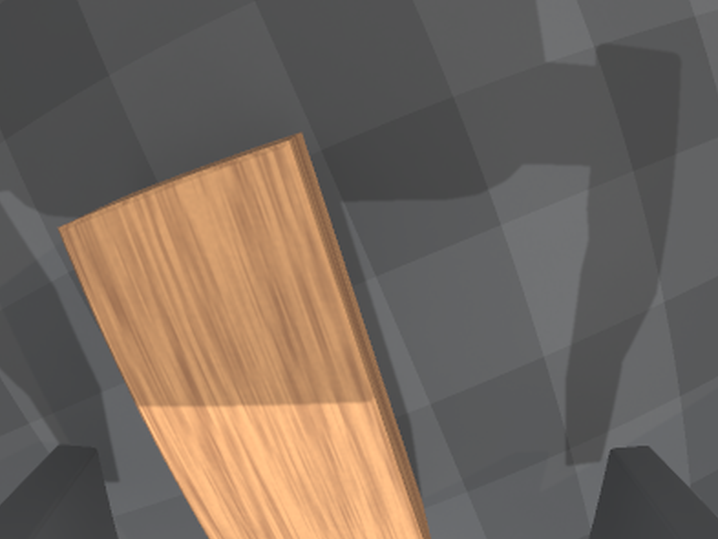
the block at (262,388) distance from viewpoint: 73 millimetres
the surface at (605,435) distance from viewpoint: 112 millimetres
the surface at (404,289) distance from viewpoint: 102 millimetres
